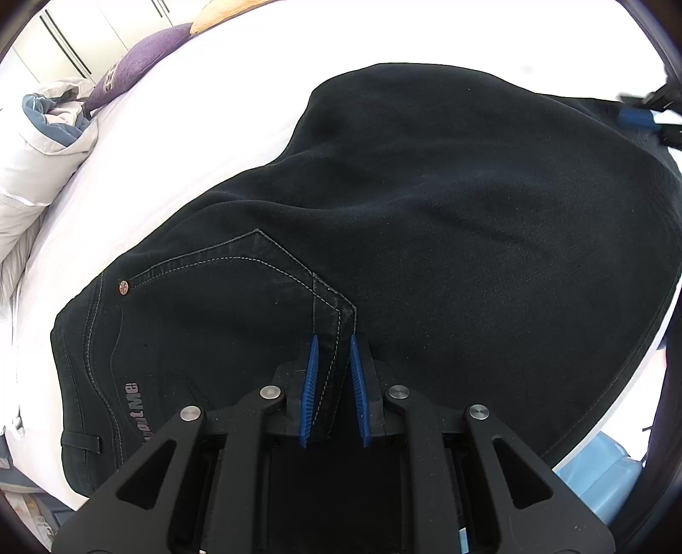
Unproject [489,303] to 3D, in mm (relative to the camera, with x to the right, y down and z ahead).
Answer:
(71, 14, 106)

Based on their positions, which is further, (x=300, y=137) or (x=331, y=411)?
(x=300, y=137)

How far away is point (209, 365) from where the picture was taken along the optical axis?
127 mm

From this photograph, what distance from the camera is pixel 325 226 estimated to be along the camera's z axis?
0.133 metres

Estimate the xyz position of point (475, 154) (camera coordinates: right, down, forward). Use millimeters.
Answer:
(85, -71, 130)

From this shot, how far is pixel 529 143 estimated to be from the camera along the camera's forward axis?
0.124 m

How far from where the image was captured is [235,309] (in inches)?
5.03

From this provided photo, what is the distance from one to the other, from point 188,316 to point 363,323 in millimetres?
97

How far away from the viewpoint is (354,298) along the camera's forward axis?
0.401 feet

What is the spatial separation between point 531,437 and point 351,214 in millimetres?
147

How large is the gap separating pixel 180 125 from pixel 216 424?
0.316 m

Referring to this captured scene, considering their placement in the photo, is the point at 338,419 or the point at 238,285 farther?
the point at 238,285

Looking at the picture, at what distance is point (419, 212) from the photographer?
0.125m

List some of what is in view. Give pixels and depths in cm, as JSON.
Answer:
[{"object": "white bed sheet", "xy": [221, 111], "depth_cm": 22.4}]

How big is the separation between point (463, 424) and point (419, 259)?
0.076 metres

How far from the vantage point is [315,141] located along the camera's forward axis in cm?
16.4

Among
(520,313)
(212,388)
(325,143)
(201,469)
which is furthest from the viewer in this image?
(325,143)

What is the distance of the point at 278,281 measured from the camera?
0.130 m
